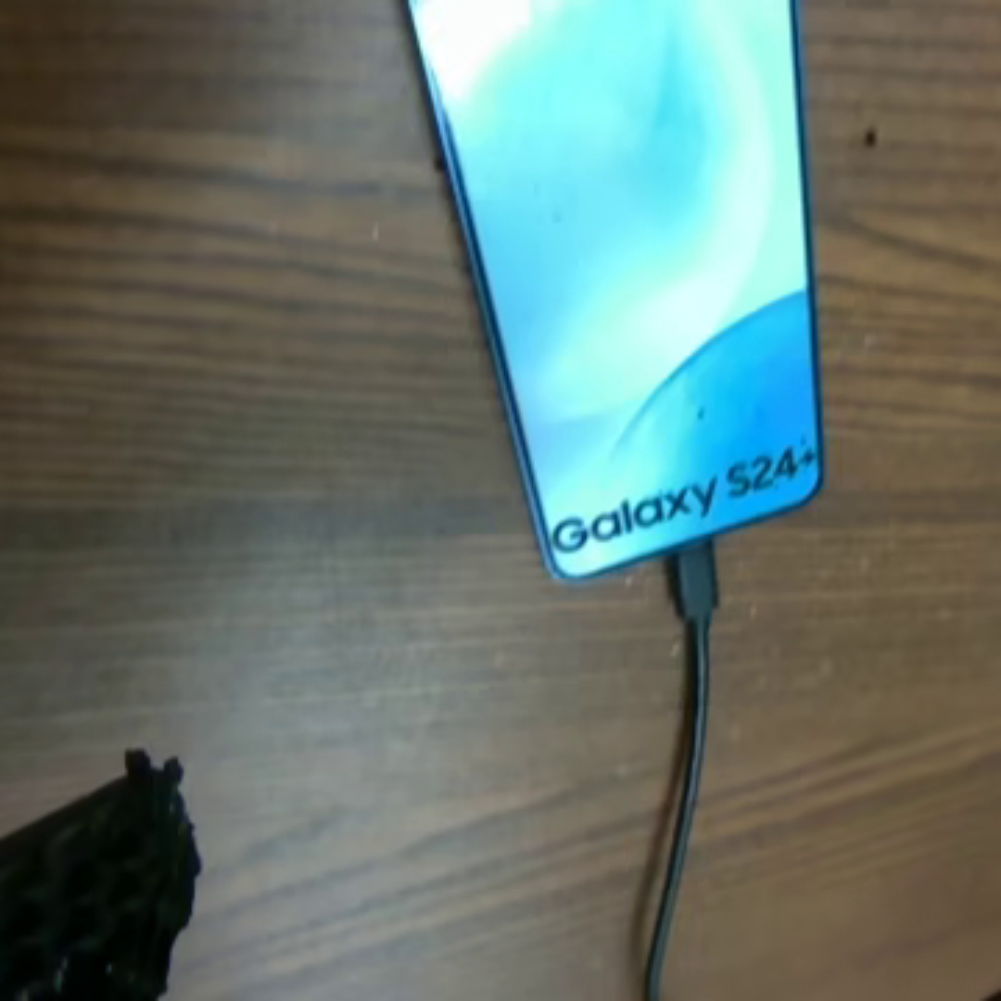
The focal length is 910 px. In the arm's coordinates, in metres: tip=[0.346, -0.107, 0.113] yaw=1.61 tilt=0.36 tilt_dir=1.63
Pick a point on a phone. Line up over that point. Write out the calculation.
Phone: at (618, 101)
Spot straight below the gripper: (426, 425)
Offset right in the image ≈ 0.041 m
Offset up in the image ≈ 0.066 m
Image right, in the arm's axes = (cos(yaw), sin(yaw)) = (cos(1.61), sin(1.61)) = (-0.039, 0.999)
Image up, in the arm's axes = (-sin(yaw), cos(yaw)) = (-0.999, -0.039)
Move = offset right × image right + offset up × image up = 0.041 × (-0.039, 0.999) + 0.066 × (-0.999, -0.039) = (-0.068, 0.038) m
New position = tip + move = (0.346, -0.107) + (-0.068, 0.038) = (0.278, -0.069) m
Length of the move = √((-0.068)² + 0.038²) = 0.078 m
Lined up before the move (within 0.02 m)? 0.078 ≥ 0.02, so no
